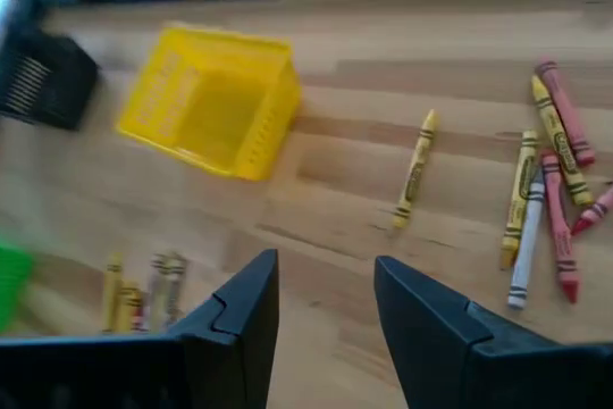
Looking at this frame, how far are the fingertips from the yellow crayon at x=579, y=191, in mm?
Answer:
Approximately 194 mm.
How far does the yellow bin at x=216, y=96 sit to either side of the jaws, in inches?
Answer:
3.8 in left.
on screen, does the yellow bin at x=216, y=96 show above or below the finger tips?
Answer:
Above.
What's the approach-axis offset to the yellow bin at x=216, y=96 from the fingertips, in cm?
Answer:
Approximately 28.5 cm.
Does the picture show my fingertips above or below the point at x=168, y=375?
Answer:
Above.
